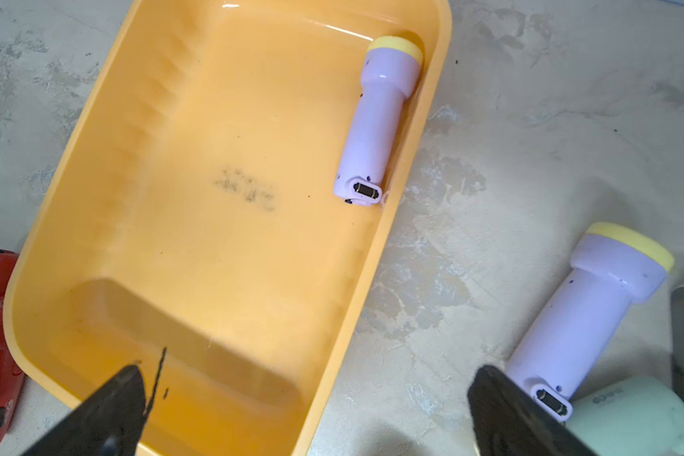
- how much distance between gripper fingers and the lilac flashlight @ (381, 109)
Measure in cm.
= 21.3
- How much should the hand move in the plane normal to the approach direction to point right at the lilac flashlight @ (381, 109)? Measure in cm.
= right: 5.4; up: 2.7
